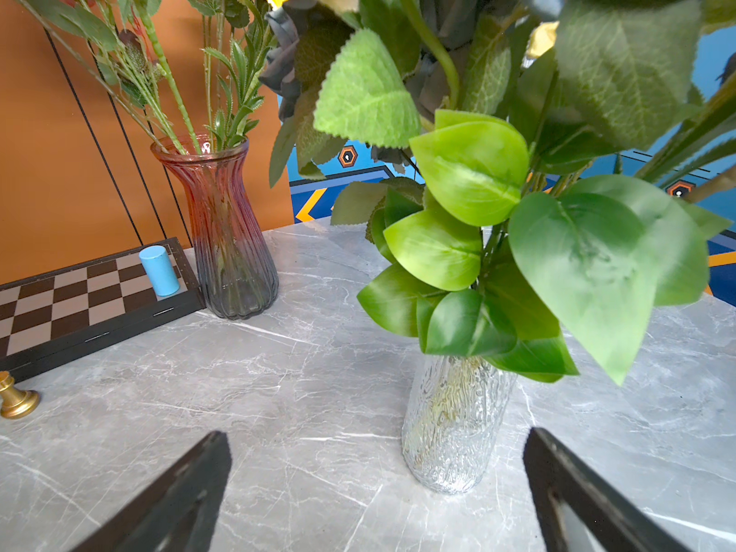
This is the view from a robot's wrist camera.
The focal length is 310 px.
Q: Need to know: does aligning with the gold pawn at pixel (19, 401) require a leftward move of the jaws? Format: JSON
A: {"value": true}
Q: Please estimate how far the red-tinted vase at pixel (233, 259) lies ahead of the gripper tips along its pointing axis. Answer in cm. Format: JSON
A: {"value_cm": 30.0}
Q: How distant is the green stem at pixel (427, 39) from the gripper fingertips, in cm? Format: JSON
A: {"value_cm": 12.8}
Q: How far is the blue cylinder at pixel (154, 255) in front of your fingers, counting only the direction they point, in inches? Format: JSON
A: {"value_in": 11.4}
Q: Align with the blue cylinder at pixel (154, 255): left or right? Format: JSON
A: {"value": "left"}
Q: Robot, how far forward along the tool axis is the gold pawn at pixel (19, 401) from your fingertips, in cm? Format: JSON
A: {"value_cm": 16.5}
